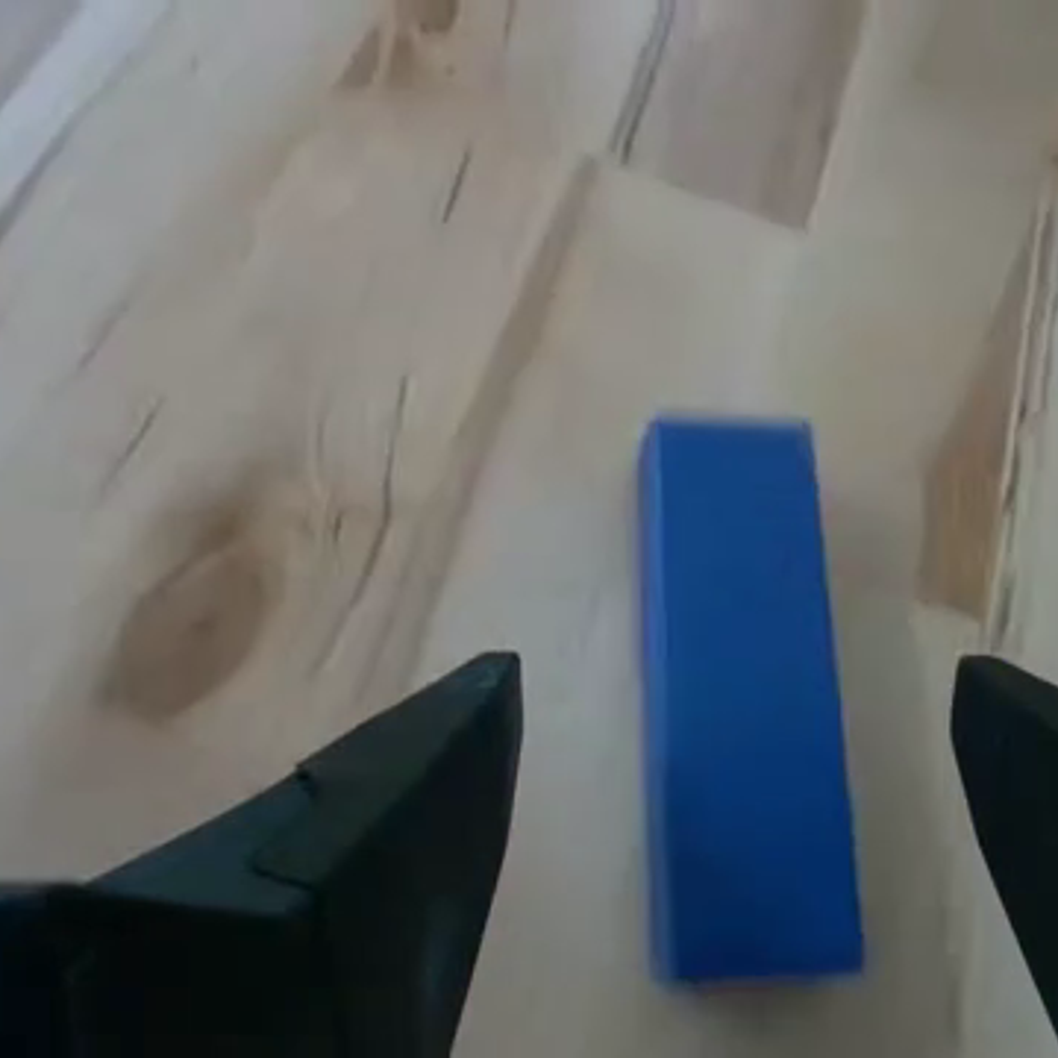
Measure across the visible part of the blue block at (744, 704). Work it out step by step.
Physical size ≈ 7.6 cm
Edges: (731, 420), (758, 975)
Size in pixels = √((758 − 731)² + (975 − 420)²) = 556 px
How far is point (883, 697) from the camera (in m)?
0.149
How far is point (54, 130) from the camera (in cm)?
15.8
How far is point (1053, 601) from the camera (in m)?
0.162
